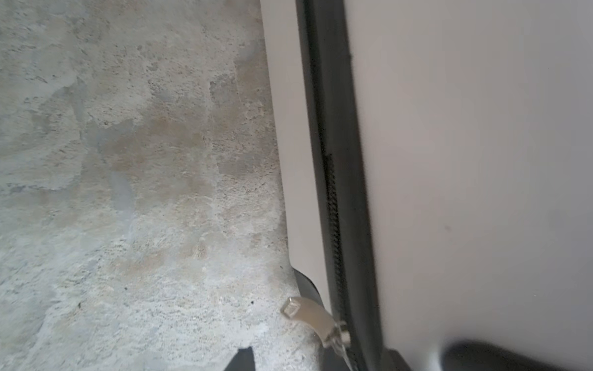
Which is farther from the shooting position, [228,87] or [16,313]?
[228,87]

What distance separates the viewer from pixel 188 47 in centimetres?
21.0

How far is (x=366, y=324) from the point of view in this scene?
0.11m

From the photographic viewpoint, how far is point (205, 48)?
0.21m

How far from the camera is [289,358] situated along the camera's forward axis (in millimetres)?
221

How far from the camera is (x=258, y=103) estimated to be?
22.6cm

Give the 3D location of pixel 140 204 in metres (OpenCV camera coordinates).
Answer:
(-0.086, 0.010, 0.193)

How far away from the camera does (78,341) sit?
0.18 m

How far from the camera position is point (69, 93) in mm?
184

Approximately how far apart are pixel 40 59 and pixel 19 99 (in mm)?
22

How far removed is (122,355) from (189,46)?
168 millimetres

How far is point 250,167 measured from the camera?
8.67 inches

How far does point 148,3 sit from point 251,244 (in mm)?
150

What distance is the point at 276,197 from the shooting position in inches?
8.90

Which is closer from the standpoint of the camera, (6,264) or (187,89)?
(6,264)

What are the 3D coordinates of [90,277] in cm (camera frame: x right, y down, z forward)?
(-10.6, 4.4, 18.2)

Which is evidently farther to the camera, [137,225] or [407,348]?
[137,225]

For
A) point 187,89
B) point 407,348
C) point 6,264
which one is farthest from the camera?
point 187,89

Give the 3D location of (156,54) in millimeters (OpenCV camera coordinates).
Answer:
(-83, -73, 203)

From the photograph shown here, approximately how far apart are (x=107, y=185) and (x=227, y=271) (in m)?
0.08

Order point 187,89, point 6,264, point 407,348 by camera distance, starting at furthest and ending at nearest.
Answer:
point 187,89 → point 6,264 → point 407,348

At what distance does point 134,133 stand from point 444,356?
0.18m
